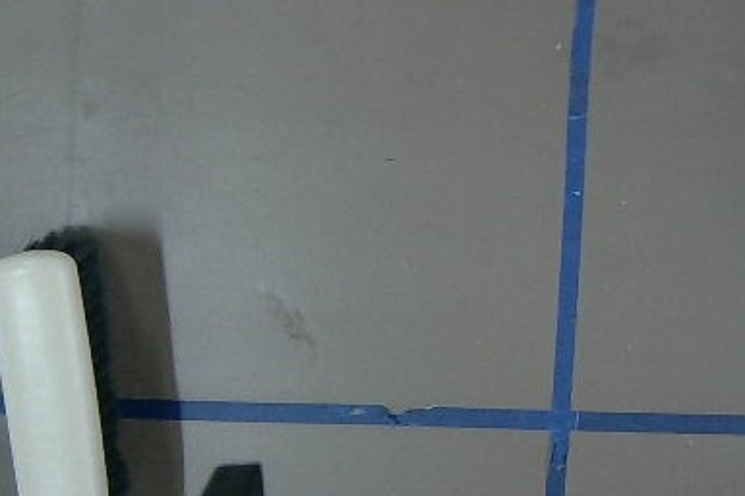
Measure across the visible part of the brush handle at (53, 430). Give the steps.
True size ≈ 3.8 cm
Opposite edges: (10, 436), (99, 424)
Size in pixels = √((99 - 10)² + (436 - 424)²) = 90 px
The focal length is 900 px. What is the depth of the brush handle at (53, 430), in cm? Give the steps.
Distance = focal length × true size / size in pixels = 900 × 3.8 / 90 = 38.0 cm
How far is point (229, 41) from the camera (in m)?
0.450
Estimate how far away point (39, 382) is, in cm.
39.6
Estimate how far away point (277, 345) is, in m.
0.455
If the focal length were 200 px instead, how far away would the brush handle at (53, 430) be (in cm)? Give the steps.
Distance = focal length × true size / size in pixels = 200 × 3.8 / 90 = 8.4 cm
